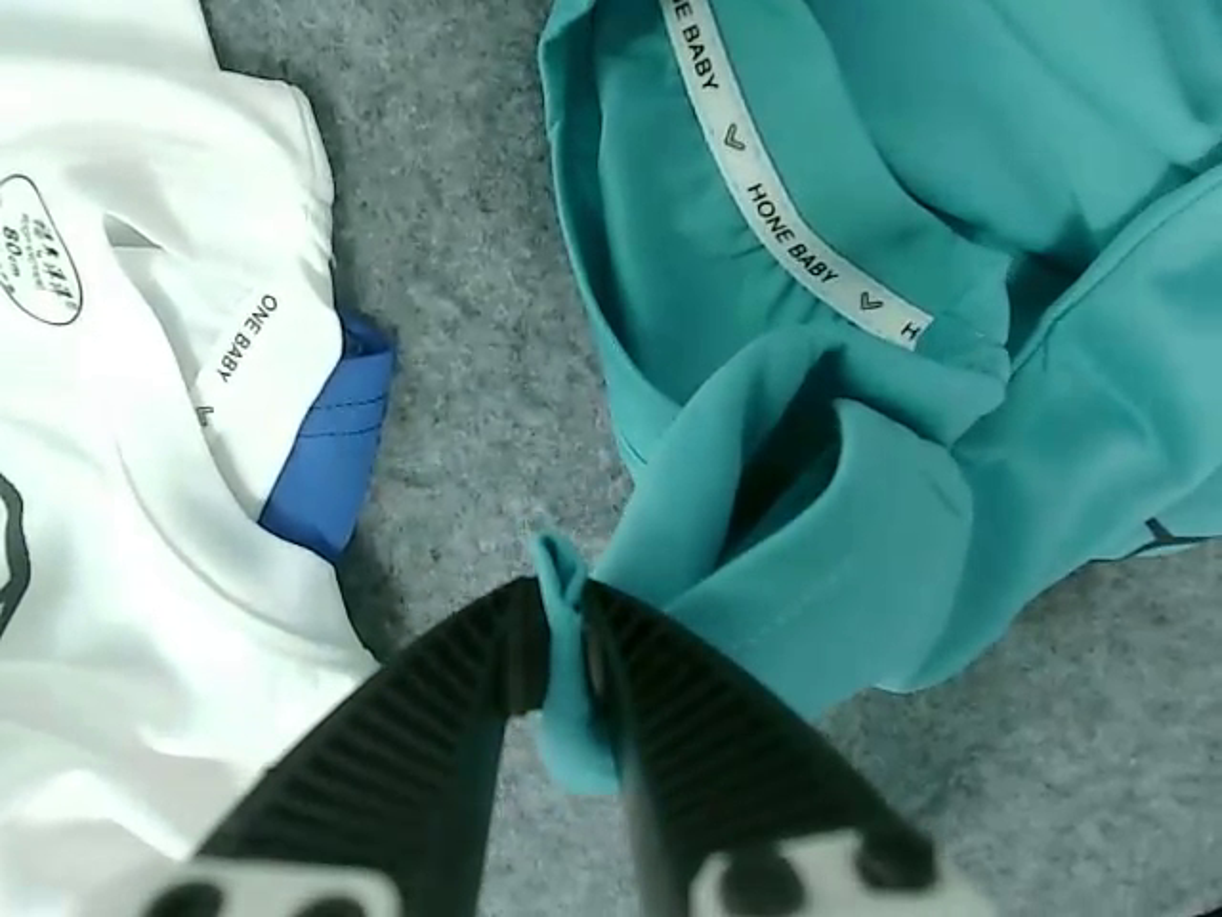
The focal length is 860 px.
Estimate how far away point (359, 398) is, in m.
0.194
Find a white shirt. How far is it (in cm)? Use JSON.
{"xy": [134, 383], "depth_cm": 18.8}
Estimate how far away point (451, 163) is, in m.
0.188
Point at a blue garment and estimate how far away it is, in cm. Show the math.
Pixel: (327, 449)
Opposite edges: (299, 543), (383, 332)
Apparent size = sqrt((383 - 299)^2 + (543 - 332)^2) = 227 px
Physical size ≈ 5.3 cm
Distance from the camera = focal length * physical size / apparent size = 860 * 5.3 / 227 = 20.1 cm
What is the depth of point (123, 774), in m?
0.179
